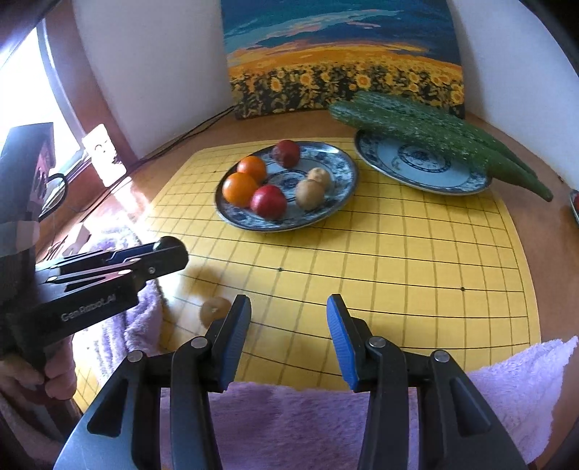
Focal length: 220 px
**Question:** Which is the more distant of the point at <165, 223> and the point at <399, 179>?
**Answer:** point at <165, 223>

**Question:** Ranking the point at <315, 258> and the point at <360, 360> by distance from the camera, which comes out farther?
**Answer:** point at <315, 258>

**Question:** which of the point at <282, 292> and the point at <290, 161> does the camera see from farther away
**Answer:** point at <290, 161>

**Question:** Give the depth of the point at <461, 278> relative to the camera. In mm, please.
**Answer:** 130

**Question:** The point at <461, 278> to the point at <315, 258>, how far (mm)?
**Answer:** 117

